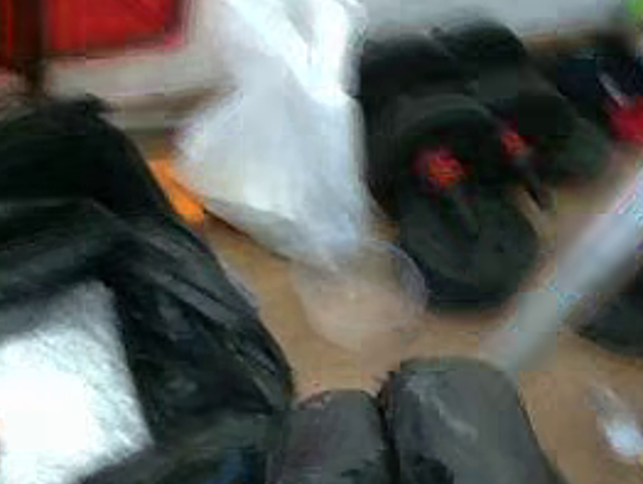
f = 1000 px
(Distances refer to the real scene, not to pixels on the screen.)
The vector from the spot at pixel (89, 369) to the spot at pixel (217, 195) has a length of 0.354 metres.
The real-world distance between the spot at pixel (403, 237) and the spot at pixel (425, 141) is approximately 0.126 metres.
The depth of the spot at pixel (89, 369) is 0.895 metres.
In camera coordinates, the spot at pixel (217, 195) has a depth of 1.194 metres.
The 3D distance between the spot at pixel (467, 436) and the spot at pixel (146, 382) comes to 0.857 metres.
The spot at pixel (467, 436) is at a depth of 0.079 metres.
